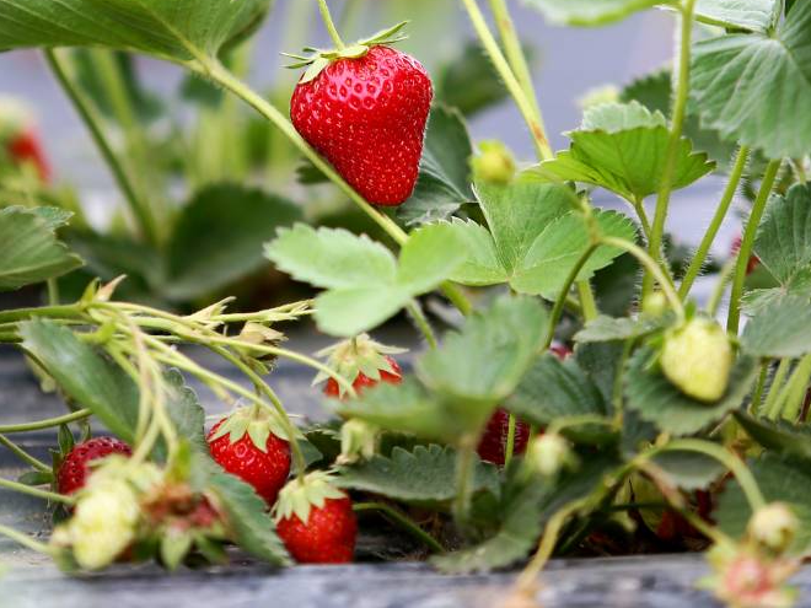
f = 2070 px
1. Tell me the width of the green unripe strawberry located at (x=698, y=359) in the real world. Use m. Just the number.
0.016
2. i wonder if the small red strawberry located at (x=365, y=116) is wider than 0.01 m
yes
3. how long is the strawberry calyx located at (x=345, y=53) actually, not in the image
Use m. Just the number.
0.028
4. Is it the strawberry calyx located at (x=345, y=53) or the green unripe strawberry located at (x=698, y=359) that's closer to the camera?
green unripe strawberry
